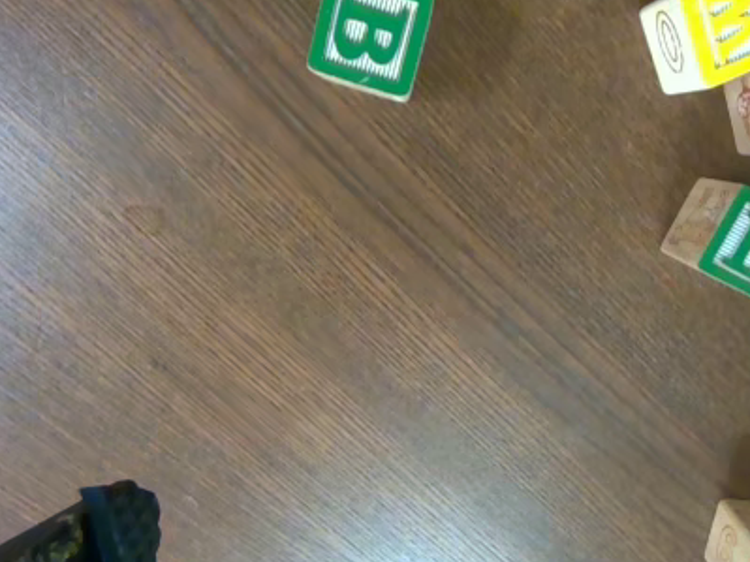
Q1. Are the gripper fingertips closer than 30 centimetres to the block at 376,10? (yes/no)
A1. yes

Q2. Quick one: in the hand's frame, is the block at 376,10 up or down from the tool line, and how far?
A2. 6.9 centimetres up

